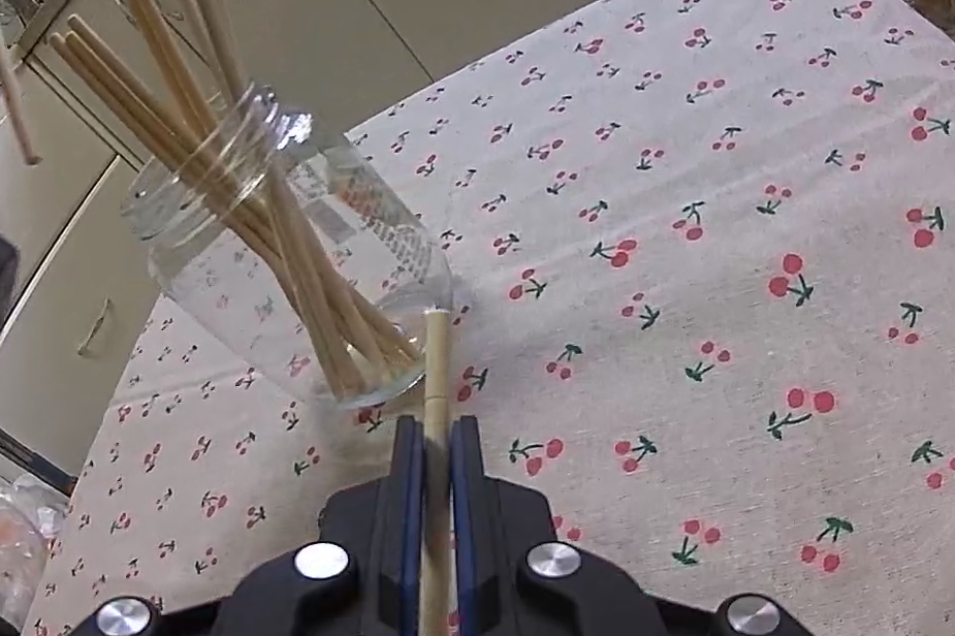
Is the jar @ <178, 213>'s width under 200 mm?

yep

